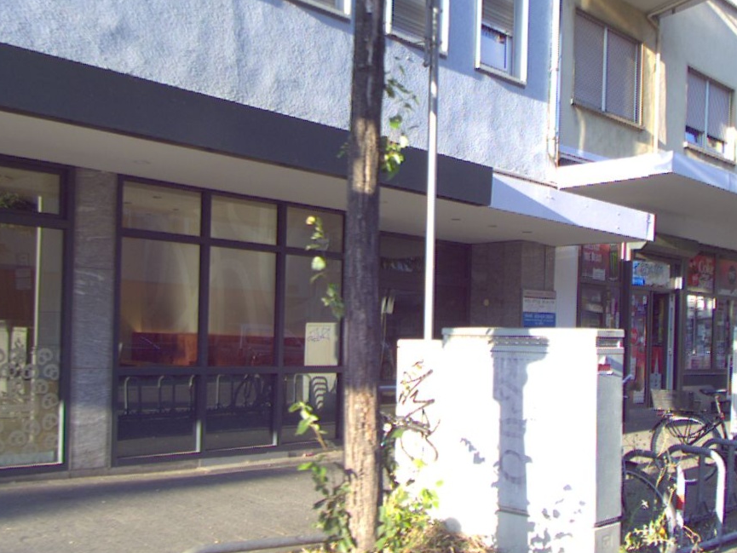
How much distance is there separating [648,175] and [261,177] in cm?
707

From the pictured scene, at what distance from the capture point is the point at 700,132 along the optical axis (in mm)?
17596

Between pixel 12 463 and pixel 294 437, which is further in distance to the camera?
pixel 294 437

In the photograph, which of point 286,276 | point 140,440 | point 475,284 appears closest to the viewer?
point 140,440

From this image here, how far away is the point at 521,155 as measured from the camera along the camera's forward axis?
41.5 feet

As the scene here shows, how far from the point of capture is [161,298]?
42.9ft

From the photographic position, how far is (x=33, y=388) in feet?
24.2

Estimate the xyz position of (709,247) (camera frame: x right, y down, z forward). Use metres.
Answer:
(6.63, -0.52, 17.19)

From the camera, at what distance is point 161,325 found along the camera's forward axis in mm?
13031

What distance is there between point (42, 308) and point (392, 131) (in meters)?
5.05

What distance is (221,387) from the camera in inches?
347

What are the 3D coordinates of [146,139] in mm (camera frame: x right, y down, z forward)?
(-1766, -1043, 6680)

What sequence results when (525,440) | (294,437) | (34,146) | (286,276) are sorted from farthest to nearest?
(286,276), (294,437), (34,146), (525,440)

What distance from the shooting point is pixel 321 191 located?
9110 millimetres

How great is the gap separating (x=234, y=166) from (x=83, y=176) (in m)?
1.42

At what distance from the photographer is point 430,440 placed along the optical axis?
5.79 m

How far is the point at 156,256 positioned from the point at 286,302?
3350mm

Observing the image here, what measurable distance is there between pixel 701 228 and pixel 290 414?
35.1ft

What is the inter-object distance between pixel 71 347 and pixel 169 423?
4.33ft

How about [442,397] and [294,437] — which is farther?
[294,437]

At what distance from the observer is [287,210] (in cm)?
1101

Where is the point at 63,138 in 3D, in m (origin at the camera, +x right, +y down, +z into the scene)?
(-2.43, -1.06, 6.65)

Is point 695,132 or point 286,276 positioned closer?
point 286,276
